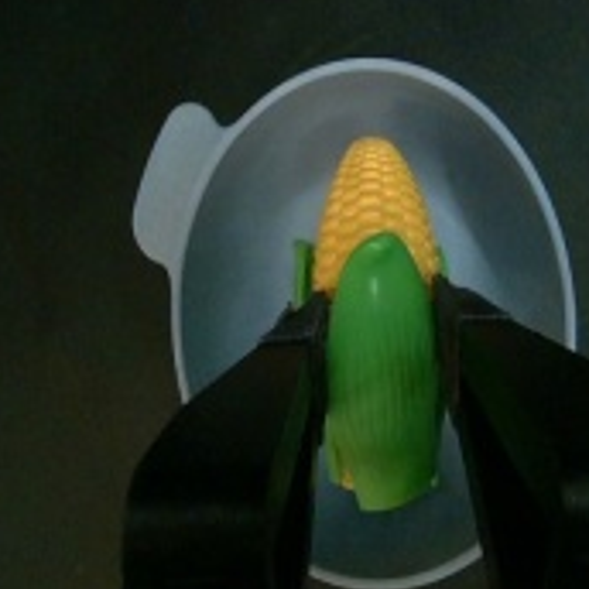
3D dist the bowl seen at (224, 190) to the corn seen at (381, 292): 3 inches
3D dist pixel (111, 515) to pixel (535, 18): 9 inches
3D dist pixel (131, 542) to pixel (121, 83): 8 inches
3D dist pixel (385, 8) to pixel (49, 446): 8 inches
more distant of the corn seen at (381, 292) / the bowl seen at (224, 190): the bowl
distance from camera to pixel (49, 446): 10 inches
